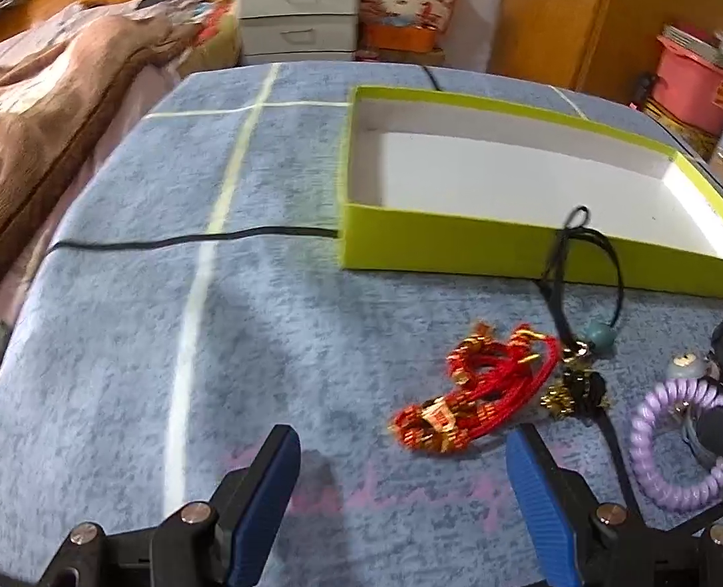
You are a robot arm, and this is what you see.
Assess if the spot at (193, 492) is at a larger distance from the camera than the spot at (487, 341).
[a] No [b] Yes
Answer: a
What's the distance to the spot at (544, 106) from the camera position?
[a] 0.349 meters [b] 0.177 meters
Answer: a
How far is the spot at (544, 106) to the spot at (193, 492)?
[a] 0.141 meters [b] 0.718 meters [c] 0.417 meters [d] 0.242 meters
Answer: c
